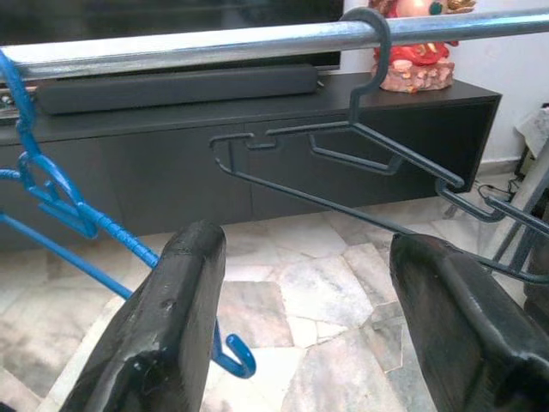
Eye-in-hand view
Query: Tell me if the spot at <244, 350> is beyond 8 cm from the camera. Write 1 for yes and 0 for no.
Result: 1
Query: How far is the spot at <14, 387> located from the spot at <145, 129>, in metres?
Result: 0.733 m
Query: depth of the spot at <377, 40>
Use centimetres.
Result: 26.7 cm
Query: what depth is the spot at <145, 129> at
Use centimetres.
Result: 86.2 cm
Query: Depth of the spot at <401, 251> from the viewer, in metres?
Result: 0.095 m
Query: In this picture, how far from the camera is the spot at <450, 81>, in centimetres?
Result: 111.3 cm
